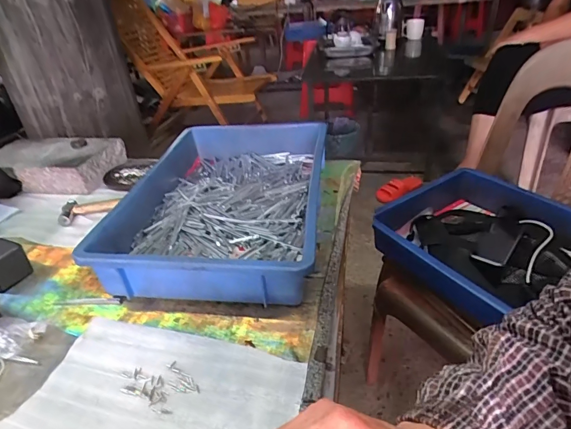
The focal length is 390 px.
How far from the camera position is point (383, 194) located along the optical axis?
177.6 centimetres

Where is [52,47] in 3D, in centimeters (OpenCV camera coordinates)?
(-89.3, -63.9, 150.5)

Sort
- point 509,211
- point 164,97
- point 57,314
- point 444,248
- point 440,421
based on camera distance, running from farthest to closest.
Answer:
1. point 164,97
2. point 509,211
3. point 444,248
4. point 57,314
5. point 440,421

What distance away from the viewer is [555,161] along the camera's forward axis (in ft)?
6.185

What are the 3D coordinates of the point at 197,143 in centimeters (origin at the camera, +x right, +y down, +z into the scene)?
(-18.8, -15.2, 83.6)

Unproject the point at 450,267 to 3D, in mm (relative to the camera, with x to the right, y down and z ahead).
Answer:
(255, 82, 604)

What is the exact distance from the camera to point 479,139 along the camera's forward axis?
1.338 metres

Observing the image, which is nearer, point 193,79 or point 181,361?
point 181,361

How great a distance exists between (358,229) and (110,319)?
3.882ft

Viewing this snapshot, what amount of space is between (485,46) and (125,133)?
1950mm

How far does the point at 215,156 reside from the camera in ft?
2.803

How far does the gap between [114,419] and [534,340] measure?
37.7 cm

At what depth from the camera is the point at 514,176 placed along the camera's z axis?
1.534 m

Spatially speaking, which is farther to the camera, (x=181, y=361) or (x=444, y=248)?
(x=444, y=248)

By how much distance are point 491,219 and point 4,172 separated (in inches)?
36.54

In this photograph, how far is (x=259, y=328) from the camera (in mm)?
461

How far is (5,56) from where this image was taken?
4.917 feet

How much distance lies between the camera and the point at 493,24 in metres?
2.026

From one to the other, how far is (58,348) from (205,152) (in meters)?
0.499

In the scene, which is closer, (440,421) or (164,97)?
(440,421)

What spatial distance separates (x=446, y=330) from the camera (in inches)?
25.91

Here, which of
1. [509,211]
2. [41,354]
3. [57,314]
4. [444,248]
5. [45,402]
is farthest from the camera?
[509,211]

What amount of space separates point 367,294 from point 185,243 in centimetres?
81.8
